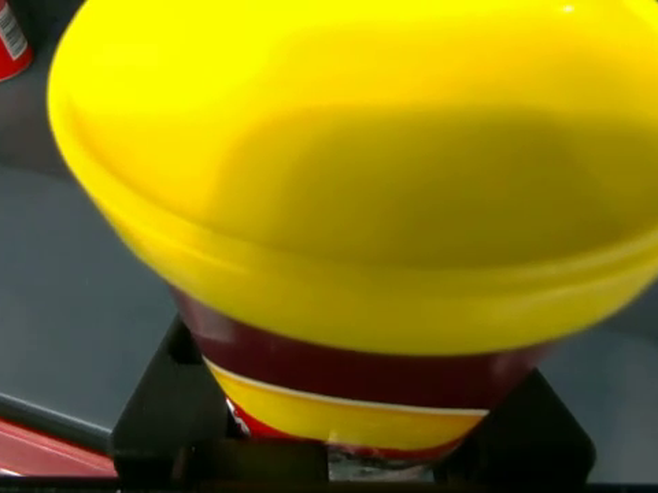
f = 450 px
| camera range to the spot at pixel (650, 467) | 0.23 metres |
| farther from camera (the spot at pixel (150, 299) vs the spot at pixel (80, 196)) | The spot at pixel (80, 196) |
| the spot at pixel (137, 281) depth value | 0.25 metres |
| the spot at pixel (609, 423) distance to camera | 0.24 metres |
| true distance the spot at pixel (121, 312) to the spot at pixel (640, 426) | 0.28 metres |
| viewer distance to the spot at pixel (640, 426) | 0.24 metres |
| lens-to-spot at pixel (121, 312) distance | 0.24 metres |
